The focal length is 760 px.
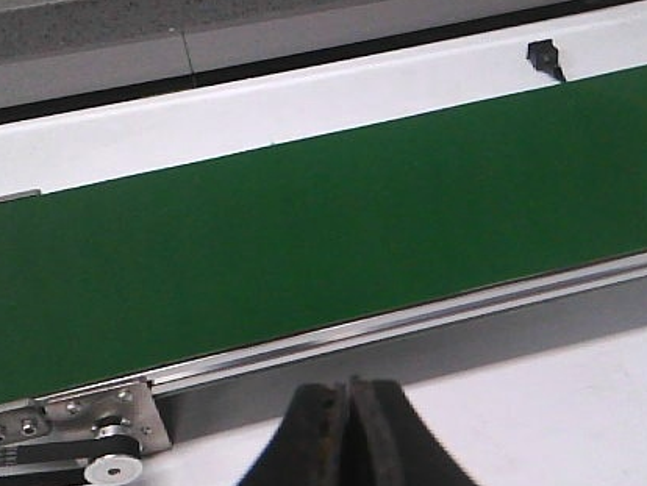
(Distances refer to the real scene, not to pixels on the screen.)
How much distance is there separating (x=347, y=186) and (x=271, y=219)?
50 millimetres

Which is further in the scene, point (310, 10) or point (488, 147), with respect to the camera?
point (310, 10)

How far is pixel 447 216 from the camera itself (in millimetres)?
430

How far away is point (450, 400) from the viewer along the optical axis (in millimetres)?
431

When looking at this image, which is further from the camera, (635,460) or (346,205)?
(346,205)

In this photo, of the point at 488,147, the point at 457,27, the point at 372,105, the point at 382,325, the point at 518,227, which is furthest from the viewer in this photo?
the point at 457,27

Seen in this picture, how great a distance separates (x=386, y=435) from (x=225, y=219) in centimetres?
35.8

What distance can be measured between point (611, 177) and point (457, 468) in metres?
0.39

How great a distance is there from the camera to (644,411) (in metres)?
0.41

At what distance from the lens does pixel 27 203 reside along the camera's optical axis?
0.47 meters

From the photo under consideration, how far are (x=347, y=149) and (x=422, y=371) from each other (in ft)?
0.47

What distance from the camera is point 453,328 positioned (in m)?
0.46

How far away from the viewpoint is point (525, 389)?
1.413 feet

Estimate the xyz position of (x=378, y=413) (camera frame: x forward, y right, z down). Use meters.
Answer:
(0.102, 0.007, 0.023)

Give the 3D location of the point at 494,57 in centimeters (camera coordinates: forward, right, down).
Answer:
(64.8, 14.5, -15.7)

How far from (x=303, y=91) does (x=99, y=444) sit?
356 millimetres

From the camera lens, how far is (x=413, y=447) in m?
0.09

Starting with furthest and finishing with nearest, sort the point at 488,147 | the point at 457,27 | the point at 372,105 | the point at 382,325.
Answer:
1. the point at 457,27
2. the point at 372,105
3. the point at 488,147
4. the point at 382,325

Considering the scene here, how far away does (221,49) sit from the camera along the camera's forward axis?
640 millimetres

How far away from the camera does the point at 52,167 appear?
1.956 feet

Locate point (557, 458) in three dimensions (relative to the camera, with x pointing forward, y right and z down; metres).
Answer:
(0.401, 0.123, 0.114)

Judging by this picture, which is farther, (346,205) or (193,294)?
(346,205)

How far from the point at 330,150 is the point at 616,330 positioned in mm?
204
